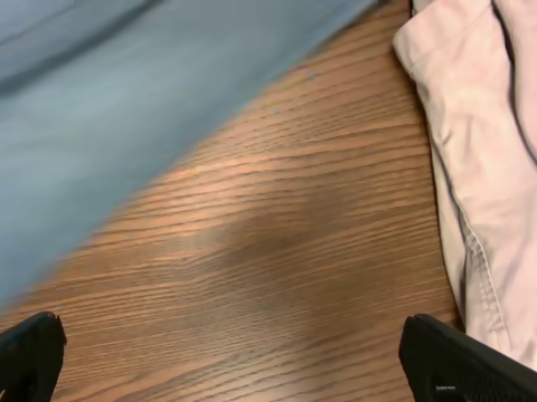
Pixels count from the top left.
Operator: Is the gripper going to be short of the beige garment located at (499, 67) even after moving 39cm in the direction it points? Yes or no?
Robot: No
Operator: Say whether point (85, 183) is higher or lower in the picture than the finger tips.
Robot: Higher
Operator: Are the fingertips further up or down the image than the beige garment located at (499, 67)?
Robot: Down
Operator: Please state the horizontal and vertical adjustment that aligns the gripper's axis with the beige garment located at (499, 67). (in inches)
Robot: Right by 7.1in, then up by 2.0in
